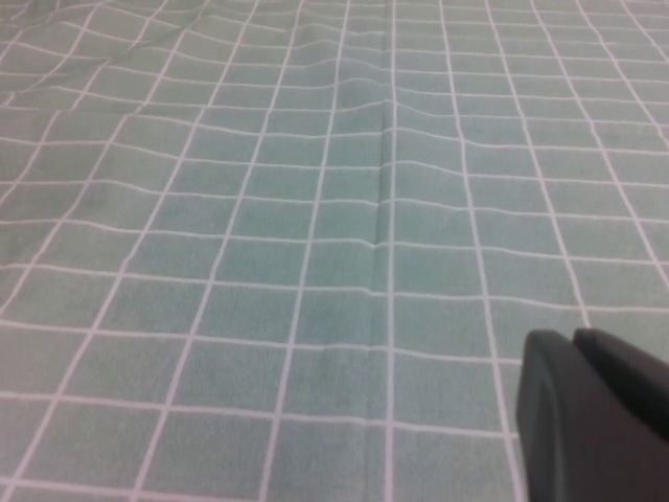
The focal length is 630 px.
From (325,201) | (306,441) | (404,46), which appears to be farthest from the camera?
(404,46)

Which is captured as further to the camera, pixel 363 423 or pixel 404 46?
pixel 404 46

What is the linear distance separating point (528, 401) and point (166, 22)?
0.590 meters

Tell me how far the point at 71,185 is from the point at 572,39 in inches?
17.82

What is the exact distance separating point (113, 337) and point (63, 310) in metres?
0.034

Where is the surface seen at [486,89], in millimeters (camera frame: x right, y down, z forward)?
(127, -134, 504)

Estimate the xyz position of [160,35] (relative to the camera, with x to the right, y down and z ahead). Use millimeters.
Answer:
(-153, -207, 590)

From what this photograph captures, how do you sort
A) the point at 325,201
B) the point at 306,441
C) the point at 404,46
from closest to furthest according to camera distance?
1. the point at 306,441
2. the point at 325,201
3. the point at 404,46

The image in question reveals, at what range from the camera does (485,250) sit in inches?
13.68

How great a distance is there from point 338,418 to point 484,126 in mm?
276

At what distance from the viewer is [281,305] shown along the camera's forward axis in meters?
0.314

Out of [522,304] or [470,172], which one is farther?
[470,172]

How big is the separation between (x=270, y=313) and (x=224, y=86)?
0.867 feet

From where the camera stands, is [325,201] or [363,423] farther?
[325,201]

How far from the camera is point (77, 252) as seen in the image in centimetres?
34.4

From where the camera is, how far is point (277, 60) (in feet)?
1.804

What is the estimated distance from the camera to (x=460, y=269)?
335 mm

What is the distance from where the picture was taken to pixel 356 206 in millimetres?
380

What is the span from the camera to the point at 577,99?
1.599 feet

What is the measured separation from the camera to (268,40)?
583mm

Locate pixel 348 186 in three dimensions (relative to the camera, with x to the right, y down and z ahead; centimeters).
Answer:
(1.4, -4.5, 39.8)

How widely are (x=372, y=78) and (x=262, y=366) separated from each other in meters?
0.313

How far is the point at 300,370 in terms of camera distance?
0.282 m
